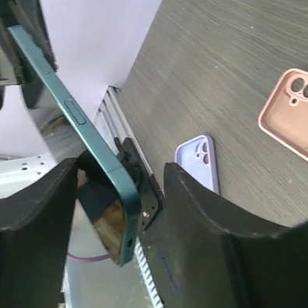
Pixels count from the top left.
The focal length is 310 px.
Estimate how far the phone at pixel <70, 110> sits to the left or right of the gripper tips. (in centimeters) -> That's 2.1 cm left.
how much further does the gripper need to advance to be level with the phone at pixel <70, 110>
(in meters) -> About 0.010 m, forward only.
